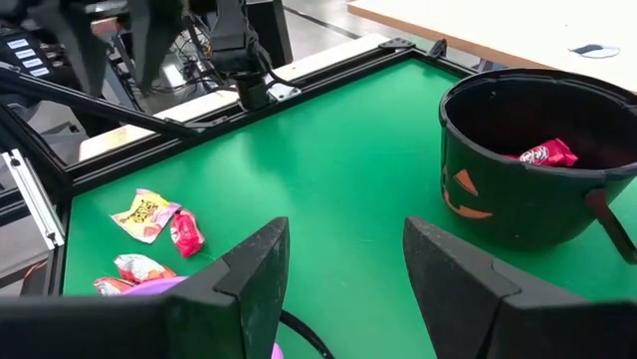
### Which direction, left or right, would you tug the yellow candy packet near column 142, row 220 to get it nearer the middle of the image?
right

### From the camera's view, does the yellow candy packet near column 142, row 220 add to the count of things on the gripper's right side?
no

